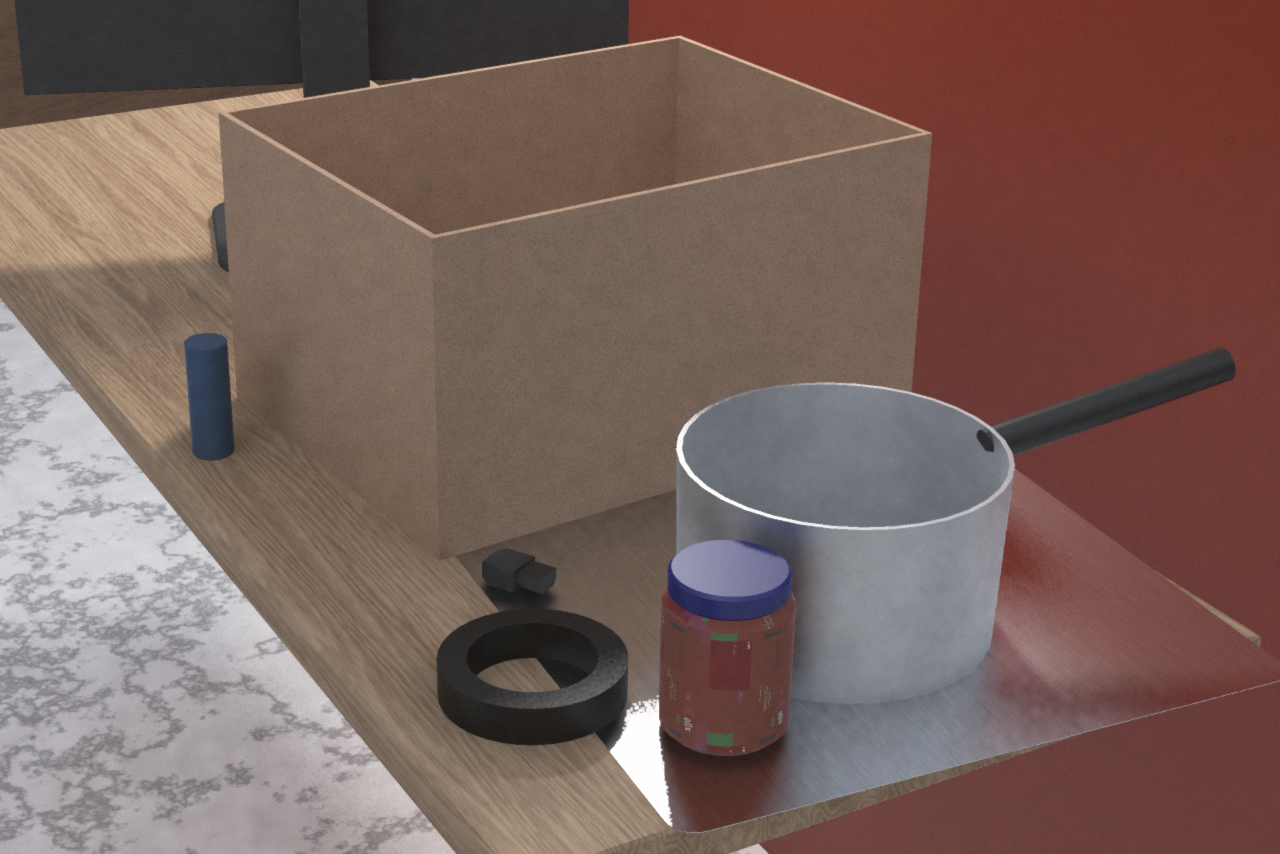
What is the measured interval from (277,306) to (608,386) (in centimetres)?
25.7

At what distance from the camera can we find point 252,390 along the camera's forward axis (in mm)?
1588

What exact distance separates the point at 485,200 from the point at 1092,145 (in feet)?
1.600

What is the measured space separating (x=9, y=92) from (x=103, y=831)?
203.0 cm

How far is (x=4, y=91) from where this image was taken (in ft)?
13.334

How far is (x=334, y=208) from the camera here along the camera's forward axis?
1403 millimetres

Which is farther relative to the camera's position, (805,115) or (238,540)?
(805,115)

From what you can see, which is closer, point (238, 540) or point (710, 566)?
point (710, 566)

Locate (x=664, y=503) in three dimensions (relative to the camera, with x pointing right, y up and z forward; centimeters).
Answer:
(1.7, -5.2, 147.3)

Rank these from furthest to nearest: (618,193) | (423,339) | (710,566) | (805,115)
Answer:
1. (618,193)
2. (805,115)
3. (423,339)
4. (710,566)

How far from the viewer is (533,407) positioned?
139.4 cm

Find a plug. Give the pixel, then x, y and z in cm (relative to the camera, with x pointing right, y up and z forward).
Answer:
[517,571], at (-7.7, -9.0, 135.4)

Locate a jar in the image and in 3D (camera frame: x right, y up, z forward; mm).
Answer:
(726, 647), at (46, -118, 1162)

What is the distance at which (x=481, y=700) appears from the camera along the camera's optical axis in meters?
1.201

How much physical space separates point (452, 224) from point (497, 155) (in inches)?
2.49

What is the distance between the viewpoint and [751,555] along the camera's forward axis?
1196 millimetres

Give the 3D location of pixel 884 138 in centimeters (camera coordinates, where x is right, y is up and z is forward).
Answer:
(17.4, 20.6, 154.7)

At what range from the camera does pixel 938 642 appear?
1248 mm

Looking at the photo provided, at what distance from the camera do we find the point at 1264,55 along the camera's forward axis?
61.26 inches
